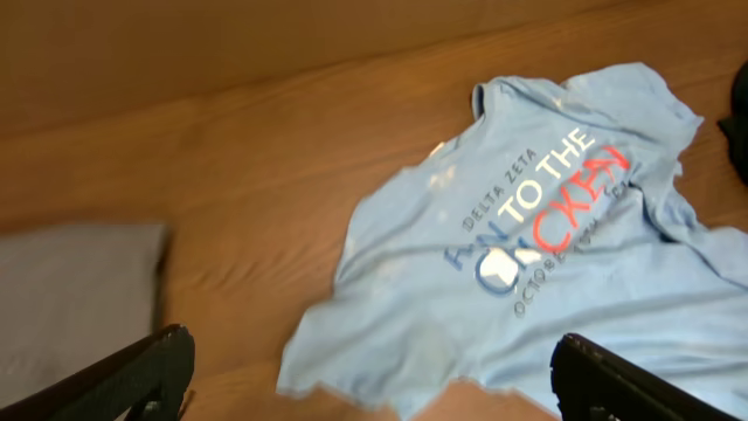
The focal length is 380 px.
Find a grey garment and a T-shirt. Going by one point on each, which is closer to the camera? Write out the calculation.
Grey garment: at (76, 268), depth ≈ 39.1 cm
T-shirt: at (528, 240), depth ≈ 50.3 cm
Compare the depths: 39.1 < 50.3
Closer: grey garment
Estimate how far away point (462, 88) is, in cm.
57.3
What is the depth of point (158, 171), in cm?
50.4
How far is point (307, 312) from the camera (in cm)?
45.3
